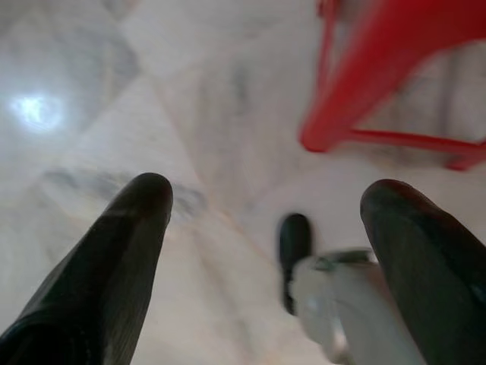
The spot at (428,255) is 56.0 cm above the floor.
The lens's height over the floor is 63.4 cm.
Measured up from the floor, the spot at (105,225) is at 56.8 cm.
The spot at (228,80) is 0.0 cm above the floor.
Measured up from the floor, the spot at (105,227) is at 56.9 cm.
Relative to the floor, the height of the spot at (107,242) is 57.3 cm.
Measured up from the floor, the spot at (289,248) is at 3.3 cm.
